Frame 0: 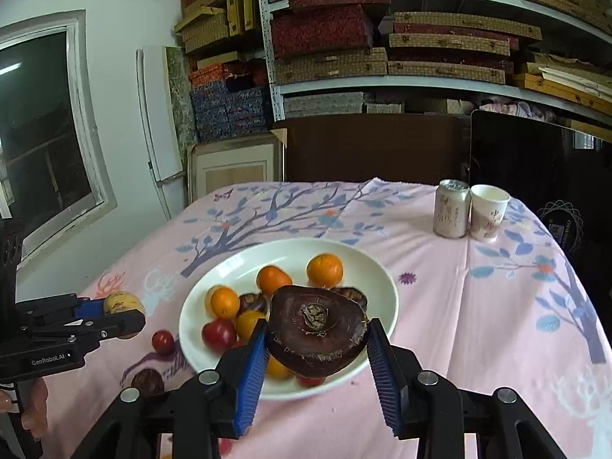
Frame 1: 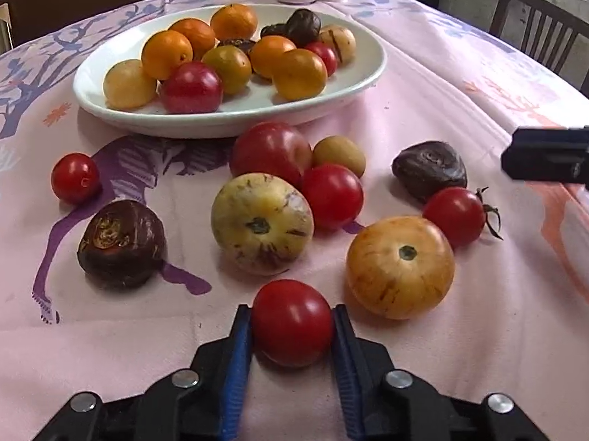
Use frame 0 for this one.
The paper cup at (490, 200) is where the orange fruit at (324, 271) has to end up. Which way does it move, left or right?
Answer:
right
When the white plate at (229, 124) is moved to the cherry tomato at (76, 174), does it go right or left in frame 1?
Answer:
left
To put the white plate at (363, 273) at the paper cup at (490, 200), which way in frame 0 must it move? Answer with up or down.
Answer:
up
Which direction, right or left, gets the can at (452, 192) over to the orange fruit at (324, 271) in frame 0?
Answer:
left
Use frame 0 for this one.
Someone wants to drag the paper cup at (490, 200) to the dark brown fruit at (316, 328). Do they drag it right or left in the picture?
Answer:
left
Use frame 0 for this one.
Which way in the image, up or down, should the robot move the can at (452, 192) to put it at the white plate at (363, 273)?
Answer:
down
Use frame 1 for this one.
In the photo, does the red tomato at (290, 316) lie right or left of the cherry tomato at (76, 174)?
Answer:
right
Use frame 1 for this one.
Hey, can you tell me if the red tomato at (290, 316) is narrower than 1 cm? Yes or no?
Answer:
No.
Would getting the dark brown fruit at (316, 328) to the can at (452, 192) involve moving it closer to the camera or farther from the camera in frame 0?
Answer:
farther
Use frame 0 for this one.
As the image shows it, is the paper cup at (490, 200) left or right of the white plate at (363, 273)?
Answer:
right
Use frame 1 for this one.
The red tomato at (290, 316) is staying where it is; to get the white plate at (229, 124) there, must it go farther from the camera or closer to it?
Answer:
closer
